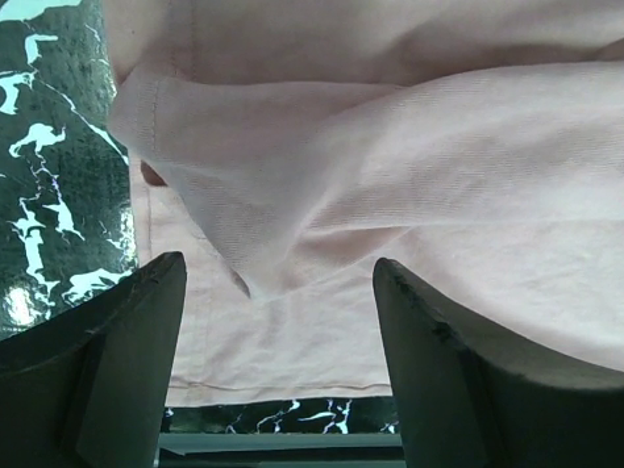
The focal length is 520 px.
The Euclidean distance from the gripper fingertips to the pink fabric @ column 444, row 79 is 0.08 meters.
